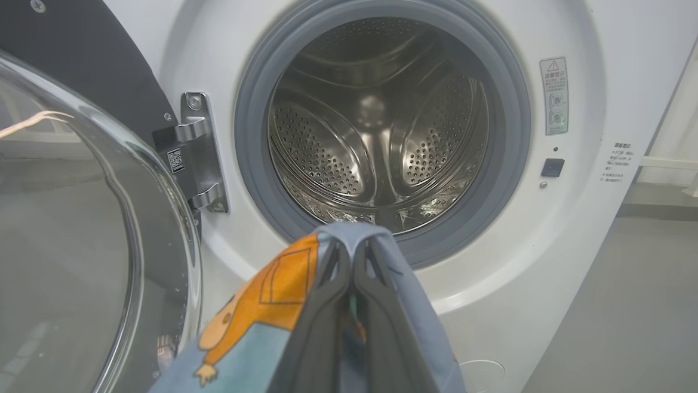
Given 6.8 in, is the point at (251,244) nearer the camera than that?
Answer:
No
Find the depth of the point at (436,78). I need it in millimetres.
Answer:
555 mm
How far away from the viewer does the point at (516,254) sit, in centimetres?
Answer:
38.4 cm
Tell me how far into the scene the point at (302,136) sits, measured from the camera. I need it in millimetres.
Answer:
629 mm
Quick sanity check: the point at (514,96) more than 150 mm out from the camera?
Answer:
Yes
